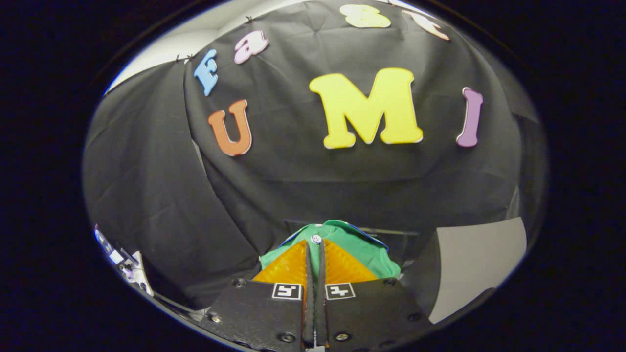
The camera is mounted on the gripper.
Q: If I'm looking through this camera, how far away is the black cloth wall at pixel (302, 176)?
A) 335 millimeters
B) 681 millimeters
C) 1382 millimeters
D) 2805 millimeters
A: B) 681 millimeters
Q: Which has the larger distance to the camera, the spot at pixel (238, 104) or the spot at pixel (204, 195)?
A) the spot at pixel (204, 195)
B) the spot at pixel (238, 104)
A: A) the spot at pixel (204, 195)
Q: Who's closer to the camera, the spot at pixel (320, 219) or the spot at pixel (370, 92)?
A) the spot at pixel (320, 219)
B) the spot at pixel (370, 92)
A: B) the spot at pixel (370, 92)
